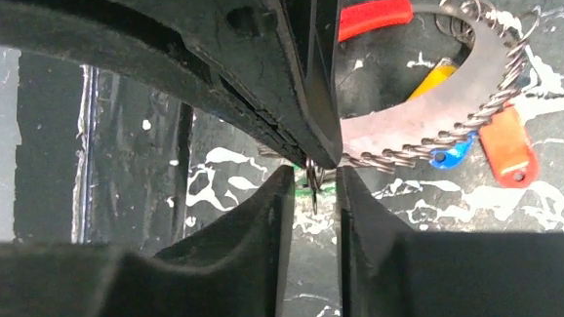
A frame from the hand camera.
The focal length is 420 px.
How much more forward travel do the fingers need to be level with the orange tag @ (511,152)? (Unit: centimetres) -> Around 4.5 cm forward.
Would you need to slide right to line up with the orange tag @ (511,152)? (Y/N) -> Y
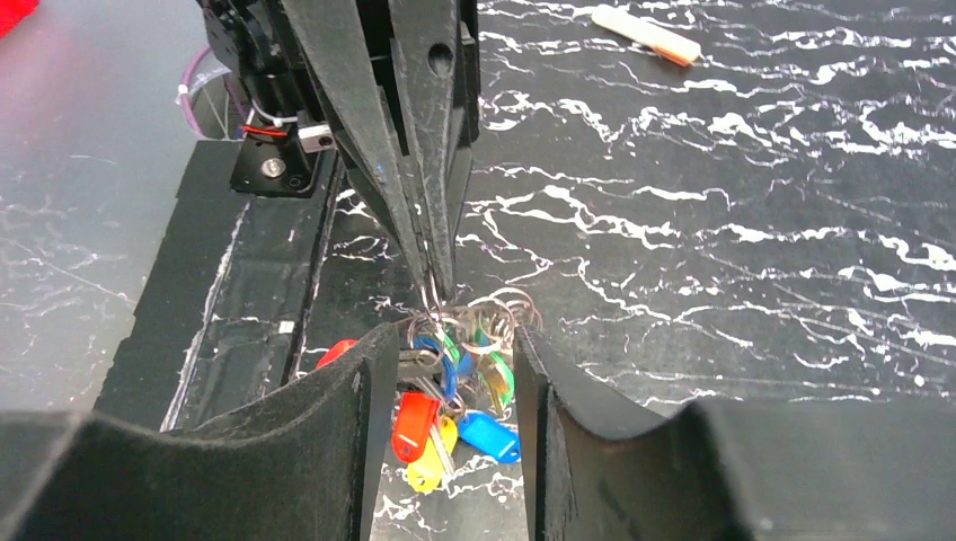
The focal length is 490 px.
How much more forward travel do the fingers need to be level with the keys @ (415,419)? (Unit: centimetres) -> Around 2.9 cm forward.
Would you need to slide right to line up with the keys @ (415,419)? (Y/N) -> N
